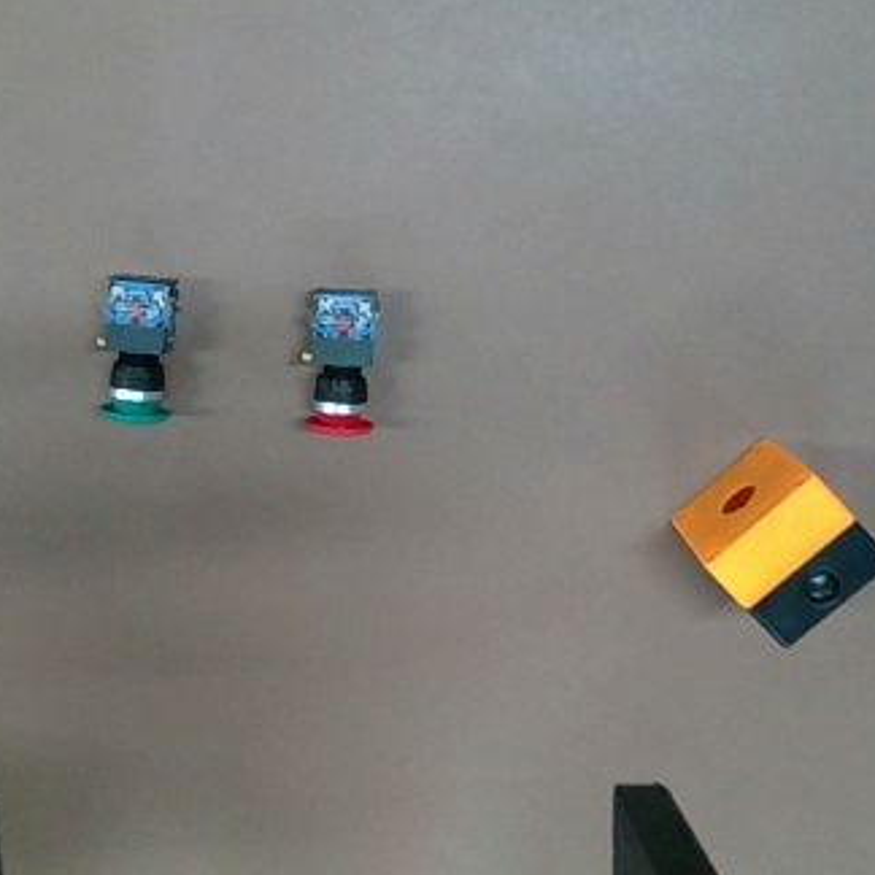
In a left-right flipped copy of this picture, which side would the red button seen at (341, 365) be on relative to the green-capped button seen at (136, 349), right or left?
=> left
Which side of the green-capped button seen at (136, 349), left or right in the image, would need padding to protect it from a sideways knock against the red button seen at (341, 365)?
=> right
